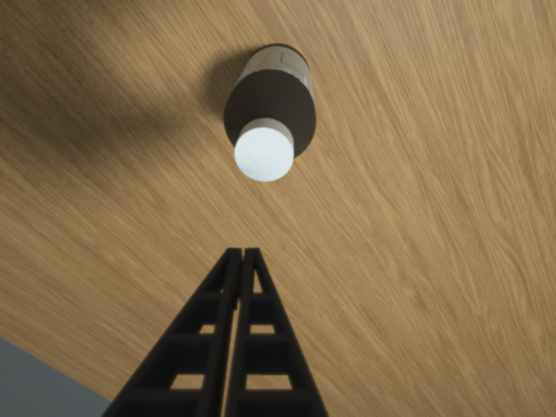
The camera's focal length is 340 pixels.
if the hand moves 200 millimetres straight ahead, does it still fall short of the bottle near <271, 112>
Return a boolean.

false

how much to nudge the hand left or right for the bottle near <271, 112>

The horizontal offset in the image from the tool tip to the bottle near <271, 112> is 8 millimetres right.

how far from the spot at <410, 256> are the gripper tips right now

The distance separating the spot at <410, 256> from the fingertips is 334 millimetres.

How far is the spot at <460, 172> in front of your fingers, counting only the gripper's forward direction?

For the fingertips to be even with the spot at <460, 172>, the arm must advance 215 millimetres.

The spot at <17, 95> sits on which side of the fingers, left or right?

In the photo, the spot at <17, 95> is found to the left of the gripper.

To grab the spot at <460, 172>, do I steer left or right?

Horizontally, the spot at <460, 172> is offset from the gripper to the right.

